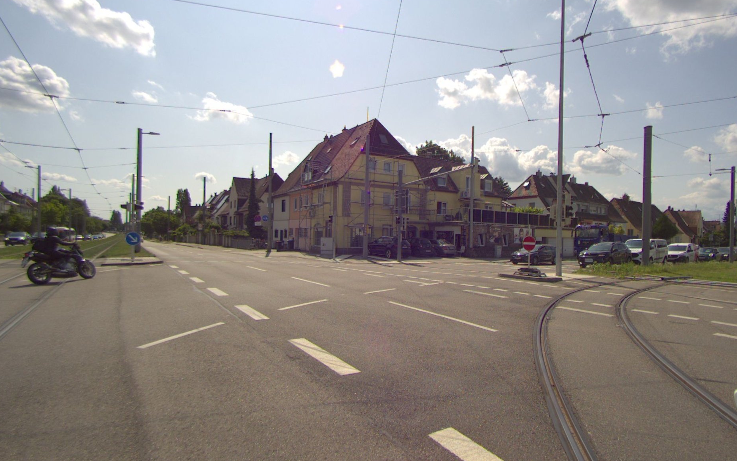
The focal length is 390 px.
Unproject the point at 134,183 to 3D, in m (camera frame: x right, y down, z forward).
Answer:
(-16.95, -3.26, 28.62)

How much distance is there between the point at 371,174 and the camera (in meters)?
36.1

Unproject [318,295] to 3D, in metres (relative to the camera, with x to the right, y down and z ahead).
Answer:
(-1.12, 1.41, 8.74)

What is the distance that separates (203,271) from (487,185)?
3735cm

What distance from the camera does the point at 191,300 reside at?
24.9ft

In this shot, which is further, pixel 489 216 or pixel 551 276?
pixel 489 216

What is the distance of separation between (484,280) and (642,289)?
4757 millimetres

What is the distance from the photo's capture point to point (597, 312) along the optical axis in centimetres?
792

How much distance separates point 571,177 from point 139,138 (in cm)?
6212

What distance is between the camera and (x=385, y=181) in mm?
36864

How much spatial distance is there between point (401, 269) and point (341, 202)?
19.2 meters

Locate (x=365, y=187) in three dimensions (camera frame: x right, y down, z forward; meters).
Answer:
(-0.23, -3.15, 29.69)

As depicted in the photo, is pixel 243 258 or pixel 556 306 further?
pixel 243 258

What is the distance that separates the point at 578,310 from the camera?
25.9 feet

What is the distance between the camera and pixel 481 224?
36164 mm

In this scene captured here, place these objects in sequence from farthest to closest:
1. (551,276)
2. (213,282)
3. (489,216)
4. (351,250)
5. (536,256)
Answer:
(489,216) → (351,250) → (536,256) → (551,276) → (213,282)

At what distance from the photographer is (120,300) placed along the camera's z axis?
24.5 ft

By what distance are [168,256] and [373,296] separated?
14.9m

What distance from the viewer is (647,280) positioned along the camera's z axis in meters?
15.1

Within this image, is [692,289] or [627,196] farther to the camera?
[627,196]

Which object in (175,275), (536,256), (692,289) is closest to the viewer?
(175,275)

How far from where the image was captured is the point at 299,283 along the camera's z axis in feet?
34.9

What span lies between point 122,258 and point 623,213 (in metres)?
77.9
